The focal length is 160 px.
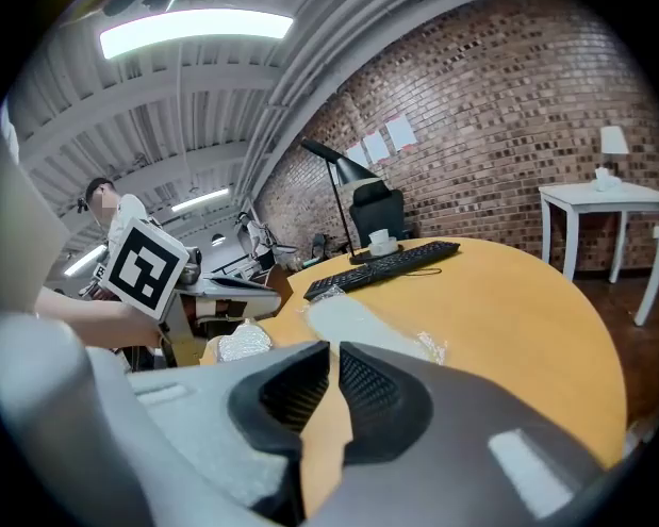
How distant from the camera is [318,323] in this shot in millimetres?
274

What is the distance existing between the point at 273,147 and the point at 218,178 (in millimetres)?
1674

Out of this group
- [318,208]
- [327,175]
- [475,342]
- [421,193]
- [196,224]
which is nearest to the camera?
[475,342]

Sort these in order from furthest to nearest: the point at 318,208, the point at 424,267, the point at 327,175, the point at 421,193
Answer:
the point at 318,208 → the point at 327,175 → the point at 421,193 → the point at 424,267

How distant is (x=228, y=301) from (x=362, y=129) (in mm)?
1971

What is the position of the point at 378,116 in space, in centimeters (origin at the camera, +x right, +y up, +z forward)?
(47.2, 144.6, 121.3)

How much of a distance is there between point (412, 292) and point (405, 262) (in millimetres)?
106

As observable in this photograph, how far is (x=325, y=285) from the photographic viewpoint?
452 millimetres

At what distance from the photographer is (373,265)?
1.504 ft

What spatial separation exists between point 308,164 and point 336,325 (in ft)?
8.35

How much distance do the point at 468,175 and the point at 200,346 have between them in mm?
1693

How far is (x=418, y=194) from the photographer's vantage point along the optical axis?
1.33 m

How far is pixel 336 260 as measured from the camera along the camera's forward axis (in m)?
0.81

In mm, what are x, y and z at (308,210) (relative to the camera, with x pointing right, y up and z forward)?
(-372, 923, 2703)

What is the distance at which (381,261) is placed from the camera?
470mm

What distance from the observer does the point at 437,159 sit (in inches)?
42.03

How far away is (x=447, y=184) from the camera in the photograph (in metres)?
1.10

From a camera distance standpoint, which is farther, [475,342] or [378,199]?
[378,199]

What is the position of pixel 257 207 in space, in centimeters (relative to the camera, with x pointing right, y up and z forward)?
(-214.6, 166.5, 440.5)

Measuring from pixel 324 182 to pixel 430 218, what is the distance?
150.3 cm

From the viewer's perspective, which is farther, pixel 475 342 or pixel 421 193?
pixel 421 193

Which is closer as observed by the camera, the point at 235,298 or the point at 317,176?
the point at 235,298

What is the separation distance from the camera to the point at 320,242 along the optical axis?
264.8 centimetres
